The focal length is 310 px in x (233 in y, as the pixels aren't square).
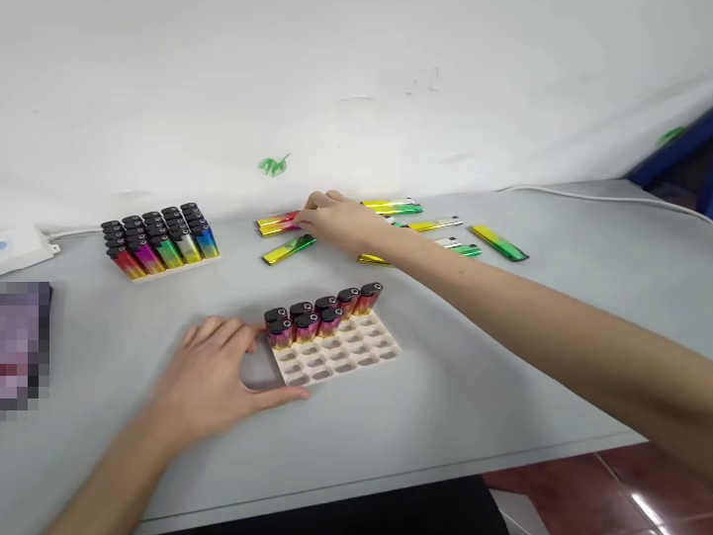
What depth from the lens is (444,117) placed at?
1.319 ft

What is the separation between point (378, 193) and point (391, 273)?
0.185 m

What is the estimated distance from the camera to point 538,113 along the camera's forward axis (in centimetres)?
45.7

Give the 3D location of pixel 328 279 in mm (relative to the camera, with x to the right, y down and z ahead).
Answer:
(-35, 18, 391)

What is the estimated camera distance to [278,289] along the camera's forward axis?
1.213 ft

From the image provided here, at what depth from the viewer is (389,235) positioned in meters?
0.326

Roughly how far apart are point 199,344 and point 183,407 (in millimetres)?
62

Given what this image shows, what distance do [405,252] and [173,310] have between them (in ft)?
0.875

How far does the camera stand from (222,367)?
256mm

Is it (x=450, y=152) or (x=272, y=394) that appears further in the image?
(x=450, y=152)

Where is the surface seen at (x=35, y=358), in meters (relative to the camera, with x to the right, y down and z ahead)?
(-0.313, 0.124, 0.261)

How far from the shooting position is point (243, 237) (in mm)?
420

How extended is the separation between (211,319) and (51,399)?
19.5cm

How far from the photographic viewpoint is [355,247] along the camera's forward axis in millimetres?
338

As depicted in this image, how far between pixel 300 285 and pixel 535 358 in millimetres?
219

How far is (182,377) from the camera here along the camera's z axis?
0.248 m

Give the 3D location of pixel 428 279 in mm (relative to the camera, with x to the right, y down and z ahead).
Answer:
(61, 13, 317)

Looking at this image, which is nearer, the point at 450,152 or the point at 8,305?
the point at 8,305

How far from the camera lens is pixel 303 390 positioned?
29.3cm

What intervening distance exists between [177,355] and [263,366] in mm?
85
